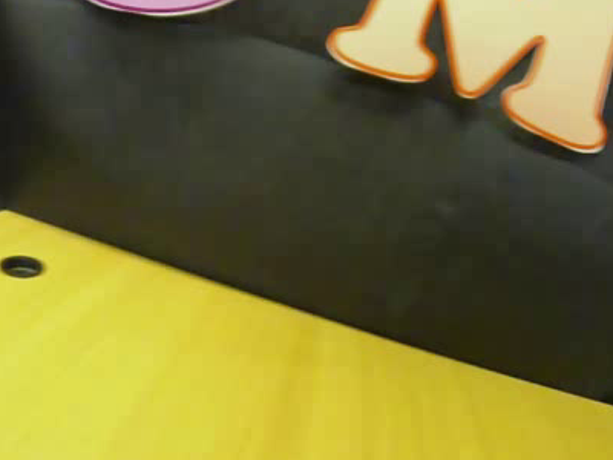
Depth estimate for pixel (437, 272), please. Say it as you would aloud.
twenty-three inches
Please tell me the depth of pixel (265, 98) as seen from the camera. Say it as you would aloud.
twenty-one inches
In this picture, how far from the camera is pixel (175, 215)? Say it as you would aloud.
twenty-three inches
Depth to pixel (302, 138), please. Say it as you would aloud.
twenty-one inches
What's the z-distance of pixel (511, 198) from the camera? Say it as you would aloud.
twenty-one inches
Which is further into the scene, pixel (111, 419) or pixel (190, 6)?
pixel (190, 6)
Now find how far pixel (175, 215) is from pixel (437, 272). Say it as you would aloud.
thirteen inches
